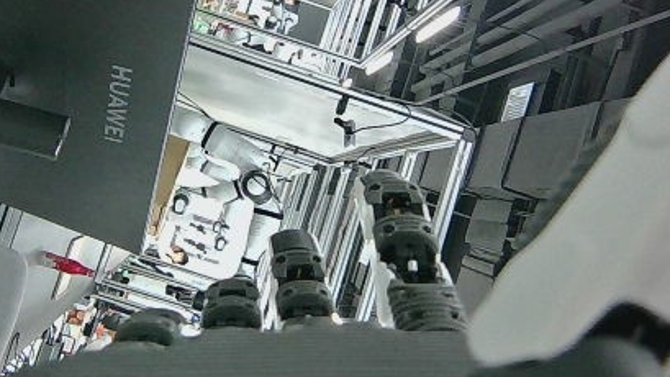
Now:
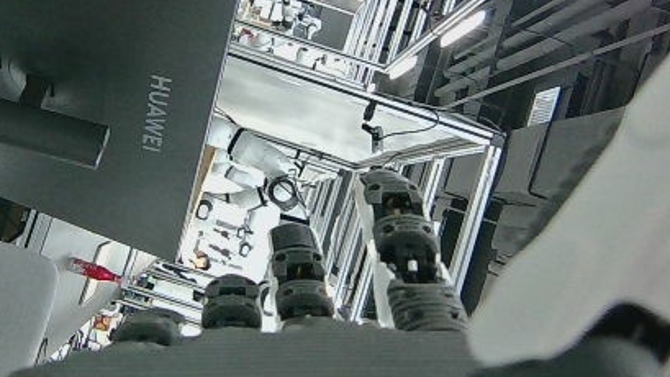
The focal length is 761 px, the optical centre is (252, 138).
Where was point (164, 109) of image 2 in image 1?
[125, 99]
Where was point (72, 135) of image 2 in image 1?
[33, 125]
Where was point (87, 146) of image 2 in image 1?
[48, 137]
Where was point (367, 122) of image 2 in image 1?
[340, 116]
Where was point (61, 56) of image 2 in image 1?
[21, 46]
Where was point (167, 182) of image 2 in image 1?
[130, 174]
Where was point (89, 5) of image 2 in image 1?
out of view
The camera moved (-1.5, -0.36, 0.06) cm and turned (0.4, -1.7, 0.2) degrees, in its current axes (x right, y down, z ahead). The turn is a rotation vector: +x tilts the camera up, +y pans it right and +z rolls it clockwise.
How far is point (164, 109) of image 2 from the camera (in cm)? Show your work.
Same point in image 1: (125, 99)
Lens distortion: small
Corrected for the turn = (125, 99) rotated by (-0.4, 1.7, -0.2) degrees = (148, 105)
Disparity in x = 148 - 164 = -16 px
Pixels from centre = 148 - 252 = -104 px
Depth = (focal length · move right - pixels from centre · move ahead) / disparity = (761 · (-1.5) - (-104) · 0.06) / (-16) = (-1141.5 - (-6.24)) / (-16) = -1135.26 / (-16) = 71.0 cm
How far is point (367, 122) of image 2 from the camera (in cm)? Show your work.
Same point in image 1: (340, 116)
Lens distortion: small
Corrected for the turn = (340, 116) rotated by (-0.4, 1.7, -0.2) degrees = (363, 121)
Disparity in x = 363 - 367 = -4 px, too small to triangulate
Depth by eye ≈ 227.5 cm
